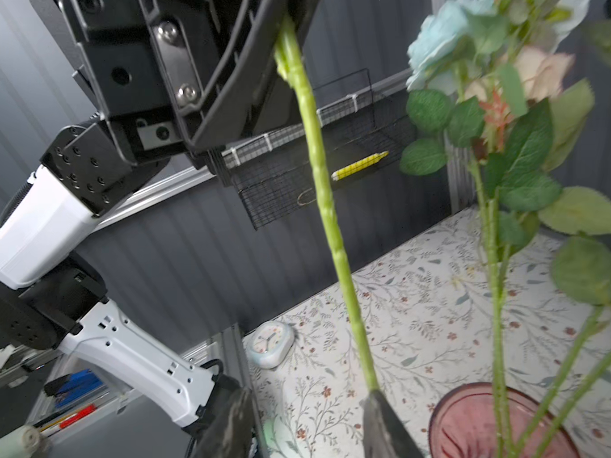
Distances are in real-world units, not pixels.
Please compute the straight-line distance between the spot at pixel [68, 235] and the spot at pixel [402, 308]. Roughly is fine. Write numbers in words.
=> fifty-eight centimetres
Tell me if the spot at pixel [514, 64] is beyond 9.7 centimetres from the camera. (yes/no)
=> yes
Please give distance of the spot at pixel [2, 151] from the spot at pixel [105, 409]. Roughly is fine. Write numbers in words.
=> fifty-five centimetres
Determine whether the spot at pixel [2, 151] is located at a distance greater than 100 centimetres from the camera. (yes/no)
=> no
